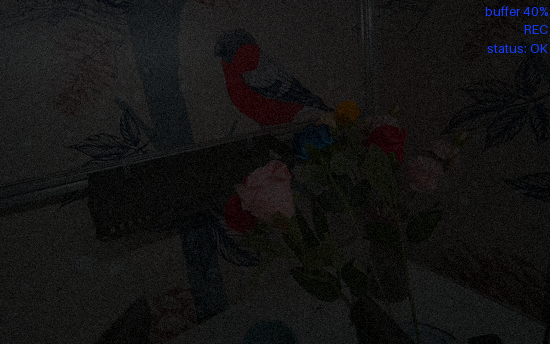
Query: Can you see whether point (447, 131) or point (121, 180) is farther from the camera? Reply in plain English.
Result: The farther one is point (447, 131).
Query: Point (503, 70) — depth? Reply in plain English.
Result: Its depth is about 57.7 cm.
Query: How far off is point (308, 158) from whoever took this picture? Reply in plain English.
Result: Roughly 41.0 cm from the viewpoint.
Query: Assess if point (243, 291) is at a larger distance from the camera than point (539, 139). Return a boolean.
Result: True
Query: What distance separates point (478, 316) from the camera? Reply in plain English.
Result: Close to 62.5 cm.
